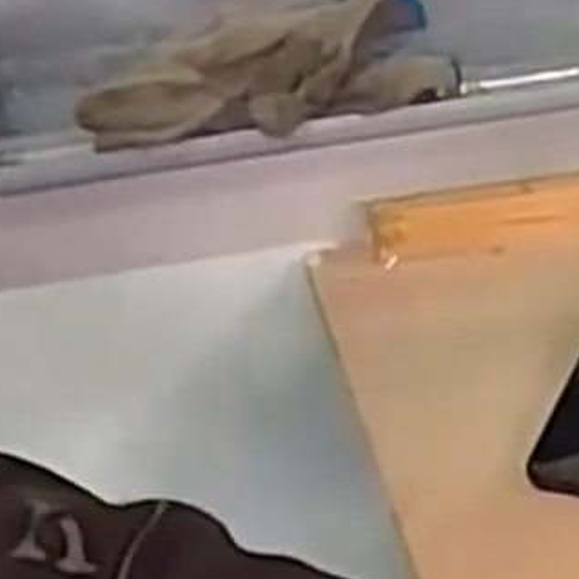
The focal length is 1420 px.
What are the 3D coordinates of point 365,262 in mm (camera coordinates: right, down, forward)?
(46, -16, 854)

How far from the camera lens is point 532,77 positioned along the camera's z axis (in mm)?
855

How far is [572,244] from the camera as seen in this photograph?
2.773ft

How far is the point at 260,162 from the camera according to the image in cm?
82.6

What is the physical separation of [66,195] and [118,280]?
6.9cm

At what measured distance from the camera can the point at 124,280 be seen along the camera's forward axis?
867 millimetres

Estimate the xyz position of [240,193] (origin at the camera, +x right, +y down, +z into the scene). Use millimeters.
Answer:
(-29, -58, 853)

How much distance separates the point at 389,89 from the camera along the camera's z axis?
781 millimetres

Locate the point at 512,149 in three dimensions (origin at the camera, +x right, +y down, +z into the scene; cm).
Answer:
(13.2, -8.3, 83.9)

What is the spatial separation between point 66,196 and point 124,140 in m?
0.074

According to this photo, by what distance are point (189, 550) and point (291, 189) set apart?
0.589 metres

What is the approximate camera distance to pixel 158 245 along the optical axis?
872mm

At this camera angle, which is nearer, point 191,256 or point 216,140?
point 216,140

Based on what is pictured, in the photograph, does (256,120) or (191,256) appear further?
(191,256)

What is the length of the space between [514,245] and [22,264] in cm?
29.2

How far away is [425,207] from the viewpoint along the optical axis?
32.93 inches

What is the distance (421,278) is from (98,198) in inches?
7.75

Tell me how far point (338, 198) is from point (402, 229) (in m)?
0.045

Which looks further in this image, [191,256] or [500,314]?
[191,256]

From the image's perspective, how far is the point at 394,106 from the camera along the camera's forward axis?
2.600 ft

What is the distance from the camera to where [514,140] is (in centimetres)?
83.6
